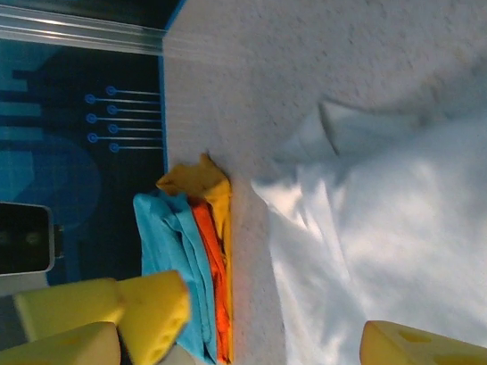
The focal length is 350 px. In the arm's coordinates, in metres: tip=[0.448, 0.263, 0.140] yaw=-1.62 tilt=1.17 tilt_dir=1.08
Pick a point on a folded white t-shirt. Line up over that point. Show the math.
Folded white t-shirt: pixel (410, 261)
Spot straight below the gripper: (457, 292)
Error right in the picture ≈ -0.017 m
Error up in the picture ≈ 0.009 m
Picture right, in the arm's axes = (cos(yaw), sin(yaw)) = (cos(-1.62), sin(-1.62)) = (-0.049, -0.999)
Picture up, in the arm's axes = (-sin(yaw), cos(yaw)) = (0.999, -0.049)
Move = error right × picture right + error up × picture up = -0.017 × (-0.049, -0.999) + 0.009 × (0.999, -0.049) = (0.010, 0.017) m
Goal = tip + move = (0.448, 0.263) + (0.010, 0.017) = (0.458, 0.280) m
Length of the move = √(0.010² + 0.017²) = 0.01972 m
Lined up already (within 0.02 m)? 0.01972 < 0.02, so yes
